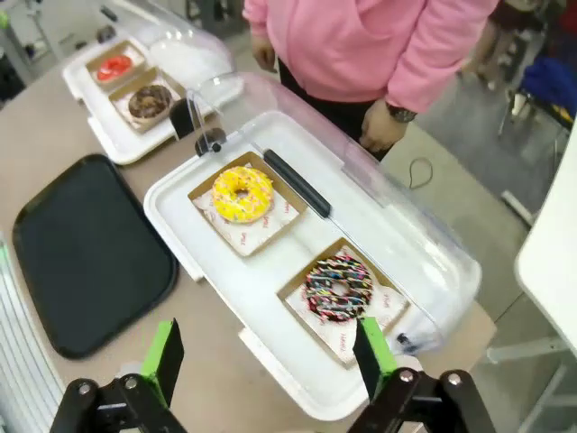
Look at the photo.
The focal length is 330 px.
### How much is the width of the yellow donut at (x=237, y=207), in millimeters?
About 90 mm

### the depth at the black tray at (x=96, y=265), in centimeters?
About 47.3 cm

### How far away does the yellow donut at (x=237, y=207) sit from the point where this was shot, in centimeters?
About 47.7 cm

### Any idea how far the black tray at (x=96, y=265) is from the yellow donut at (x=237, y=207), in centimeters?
About 25.8 cm

